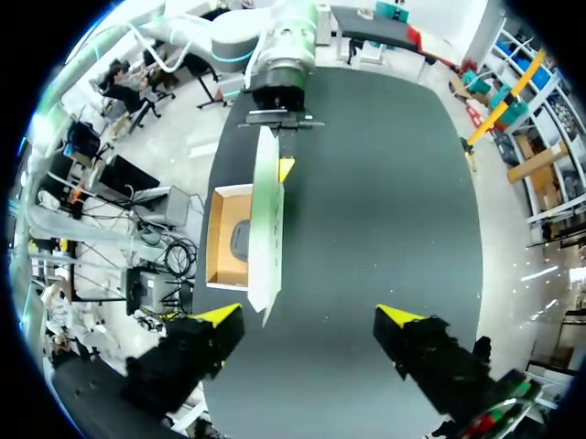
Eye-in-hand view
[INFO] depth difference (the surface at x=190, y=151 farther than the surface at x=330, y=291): 984 mm
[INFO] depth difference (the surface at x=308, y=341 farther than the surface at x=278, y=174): 76 mm
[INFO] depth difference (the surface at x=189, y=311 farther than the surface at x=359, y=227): 608 mm
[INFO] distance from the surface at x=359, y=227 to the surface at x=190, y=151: 1628 mm
